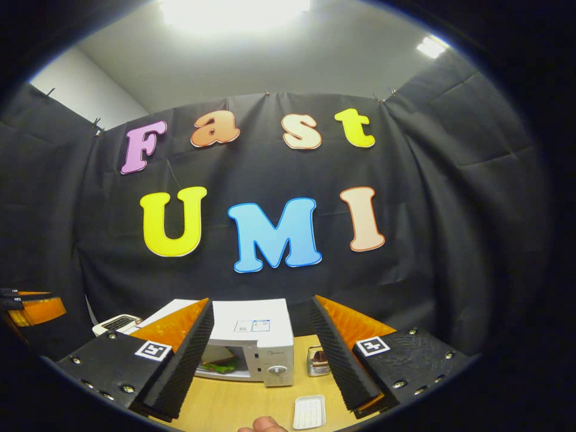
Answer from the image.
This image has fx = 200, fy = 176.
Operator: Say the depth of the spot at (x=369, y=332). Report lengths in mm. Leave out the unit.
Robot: 84
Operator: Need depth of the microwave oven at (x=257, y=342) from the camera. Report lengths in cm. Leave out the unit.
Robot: 32.4
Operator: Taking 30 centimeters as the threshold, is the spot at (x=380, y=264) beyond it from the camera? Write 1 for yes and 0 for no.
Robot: 1
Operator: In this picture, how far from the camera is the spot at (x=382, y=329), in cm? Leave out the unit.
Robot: 8.6
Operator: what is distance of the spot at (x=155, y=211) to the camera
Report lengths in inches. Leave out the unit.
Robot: 25.9
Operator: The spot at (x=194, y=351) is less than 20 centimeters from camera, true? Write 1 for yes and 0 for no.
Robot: 1
